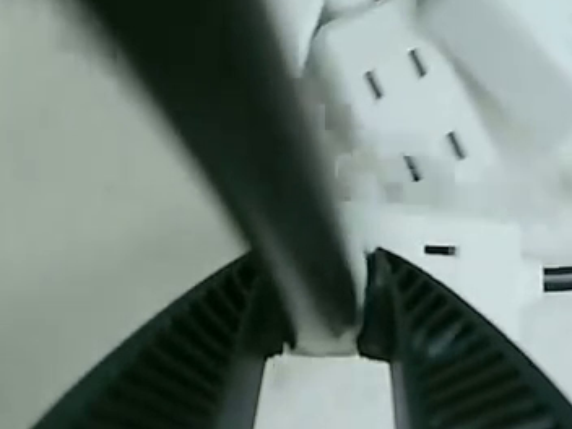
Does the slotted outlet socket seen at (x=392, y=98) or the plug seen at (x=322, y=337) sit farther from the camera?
slotted outlet socket
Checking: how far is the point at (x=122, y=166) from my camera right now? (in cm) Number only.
19
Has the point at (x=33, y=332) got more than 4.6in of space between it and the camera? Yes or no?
Yes
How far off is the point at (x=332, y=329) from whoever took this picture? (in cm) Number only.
13
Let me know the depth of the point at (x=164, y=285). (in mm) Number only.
188
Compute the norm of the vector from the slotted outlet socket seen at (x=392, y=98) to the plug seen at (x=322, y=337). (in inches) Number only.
3
